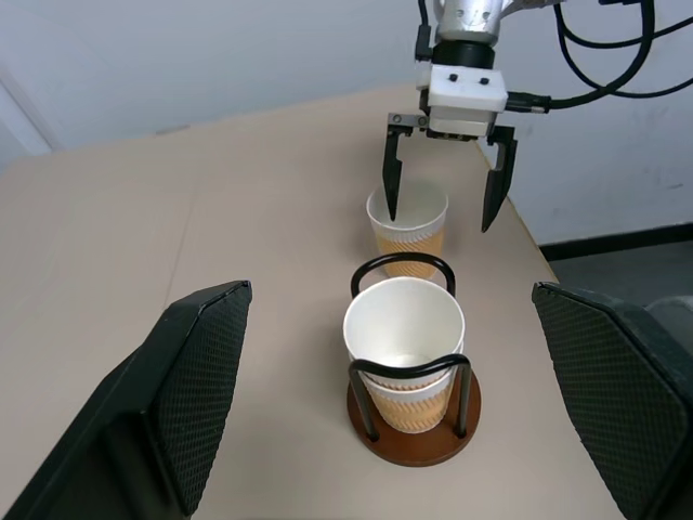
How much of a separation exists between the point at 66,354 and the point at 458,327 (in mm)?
389

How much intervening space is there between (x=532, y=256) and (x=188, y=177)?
0.46m

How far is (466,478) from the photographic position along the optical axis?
0.976 ft

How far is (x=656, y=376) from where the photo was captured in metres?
0.06

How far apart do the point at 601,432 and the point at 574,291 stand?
0.089ft

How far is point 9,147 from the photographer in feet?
2.70

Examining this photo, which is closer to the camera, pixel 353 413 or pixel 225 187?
pixel 353 413

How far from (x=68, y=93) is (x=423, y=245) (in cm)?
78.3

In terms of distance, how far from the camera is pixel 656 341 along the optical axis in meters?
0.07

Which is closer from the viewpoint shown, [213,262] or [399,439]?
[399,439]

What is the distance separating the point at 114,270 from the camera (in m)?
0.50

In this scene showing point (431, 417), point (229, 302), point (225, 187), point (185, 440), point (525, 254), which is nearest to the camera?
point (185, 440)

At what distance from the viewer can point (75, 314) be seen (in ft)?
1.51

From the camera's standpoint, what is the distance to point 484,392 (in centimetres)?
33.5

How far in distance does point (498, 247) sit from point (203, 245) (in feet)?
1.08

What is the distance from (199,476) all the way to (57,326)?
0.47 meters

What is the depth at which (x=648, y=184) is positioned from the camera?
104.7 centimetres

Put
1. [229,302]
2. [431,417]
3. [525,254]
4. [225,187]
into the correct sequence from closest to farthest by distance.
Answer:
[229,302], [431,417], [525,254], [225,187]

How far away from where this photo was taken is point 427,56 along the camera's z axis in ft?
1.08

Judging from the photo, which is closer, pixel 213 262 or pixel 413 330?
pixel 413 330

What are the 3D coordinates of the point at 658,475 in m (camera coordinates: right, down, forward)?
(0.045, 0.031, 0.062)

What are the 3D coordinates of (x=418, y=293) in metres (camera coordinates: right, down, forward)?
(0.047, 0.021, 0.283)

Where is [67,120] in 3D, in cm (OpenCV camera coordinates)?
(-54.6, -27.5, 82.3)
